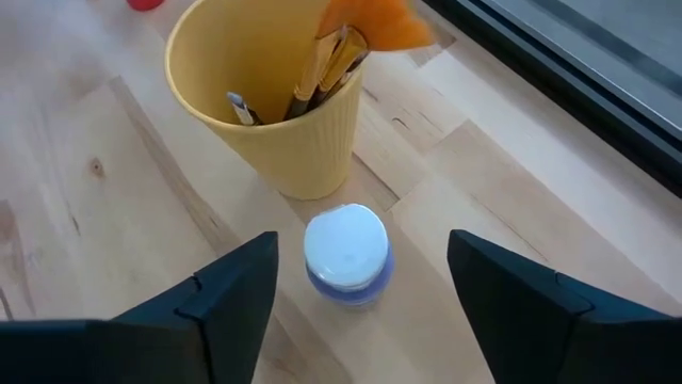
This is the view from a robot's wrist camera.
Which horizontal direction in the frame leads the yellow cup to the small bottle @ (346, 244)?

right

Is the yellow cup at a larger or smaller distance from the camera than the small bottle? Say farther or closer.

farther

